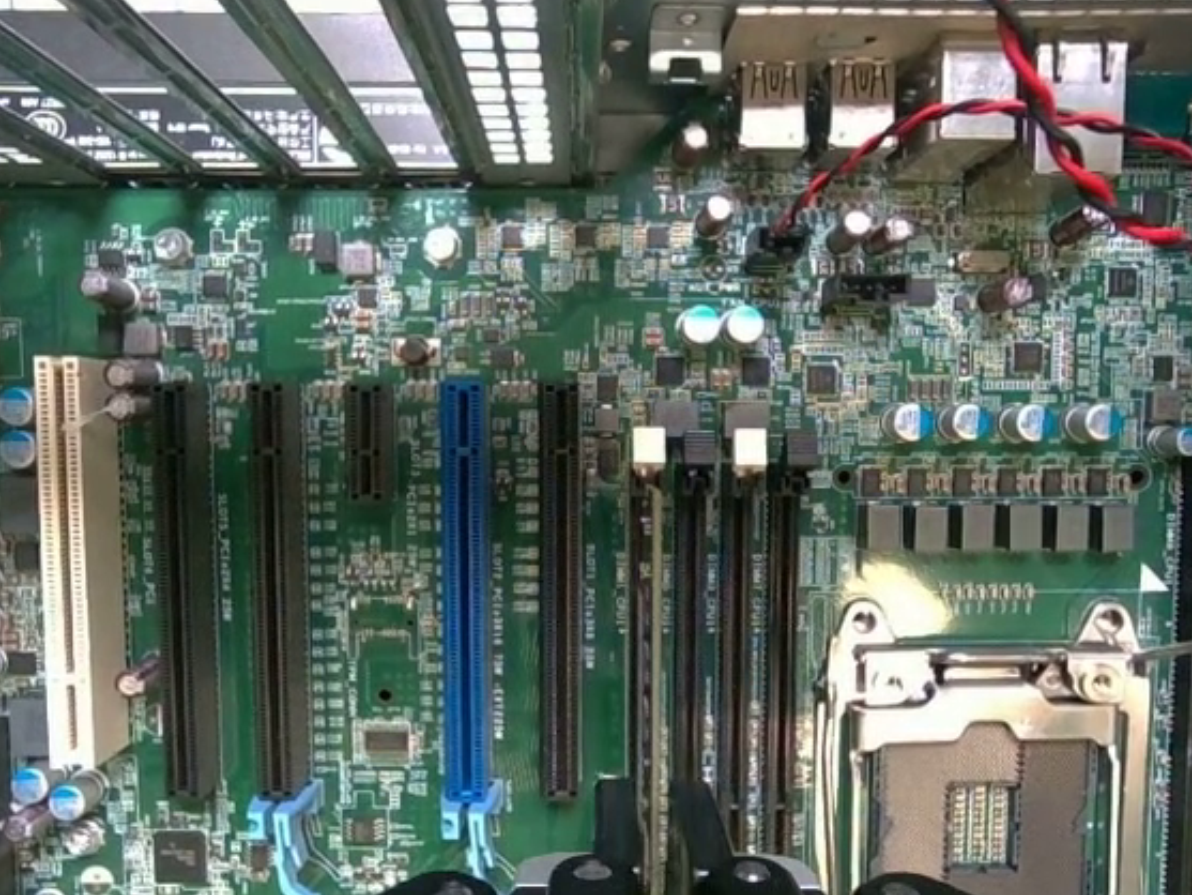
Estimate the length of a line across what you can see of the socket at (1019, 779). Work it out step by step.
Physical size ≈ 7.8 cm
Edges: (818, 779), (1150, 779)
Size in pixels = 1150 - 818 = 332 px
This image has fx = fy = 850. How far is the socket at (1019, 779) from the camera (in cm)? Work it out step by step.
Distance from the camera = focal length * physical size / size in pixels = 850 * 7.8 / 332 = 20.0 cm
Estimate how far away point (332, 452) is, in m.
0.19
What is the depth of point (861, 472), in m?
0.19
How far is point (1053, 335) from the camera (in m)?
0.19
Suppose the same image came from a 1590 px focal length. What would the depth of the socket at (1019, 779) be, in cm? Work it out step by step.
Distance from the camera = focal length * physical size / size in pixels = 1590 * 7.8 / 332 = 37.4 cm
